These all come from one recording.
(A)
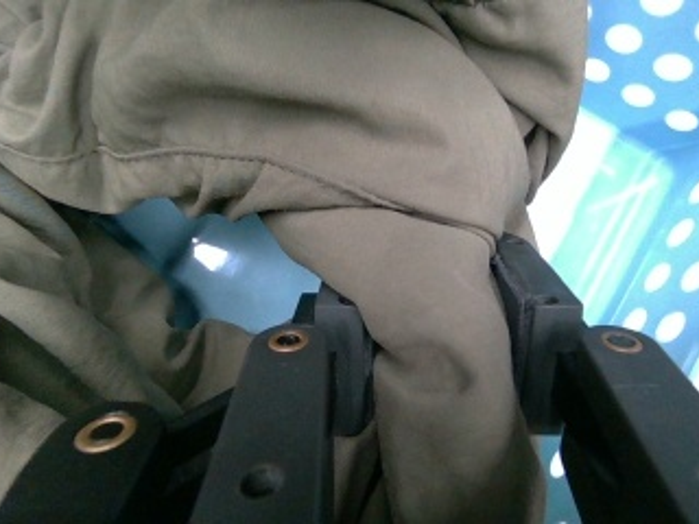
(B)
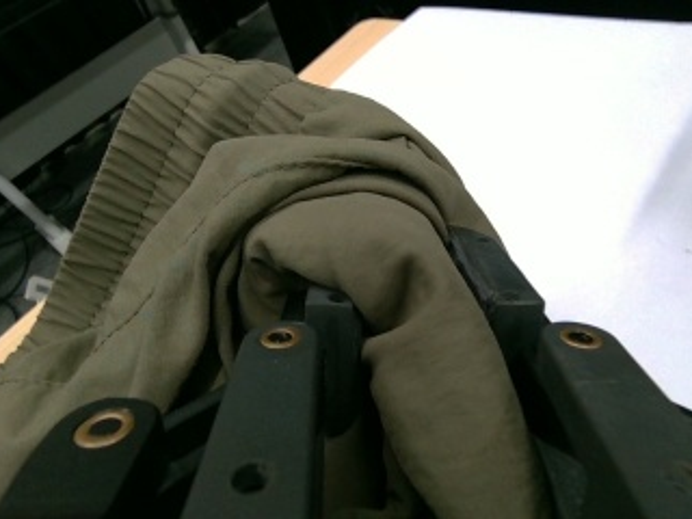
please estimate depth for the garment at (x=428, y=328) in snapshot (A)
Approx. 7.8cm
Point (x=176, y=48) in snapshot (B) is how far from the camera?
Approx. 167.9cm
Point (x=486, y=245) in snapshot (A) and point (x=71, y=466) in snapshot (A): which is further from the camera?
Point (x=486, y=245) in snapshot (A)
